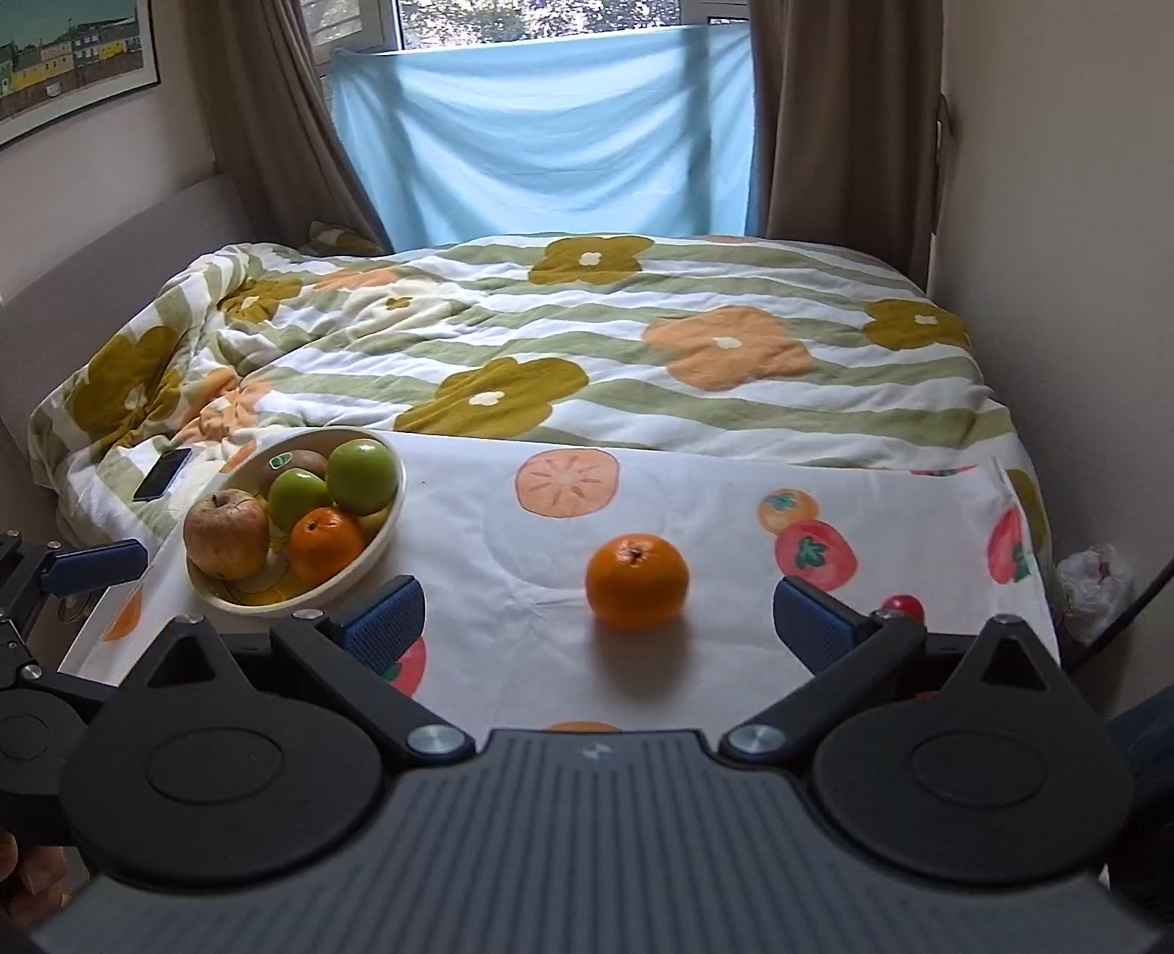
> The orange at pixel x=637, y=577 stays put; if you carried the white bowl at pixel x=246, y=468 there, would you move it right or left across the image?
right
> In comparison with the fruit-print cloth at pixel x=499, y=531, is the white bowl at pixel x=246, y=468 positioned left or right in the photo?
left
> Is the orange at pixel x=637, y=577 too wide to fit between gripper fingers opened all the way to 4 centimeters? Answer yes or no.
yes
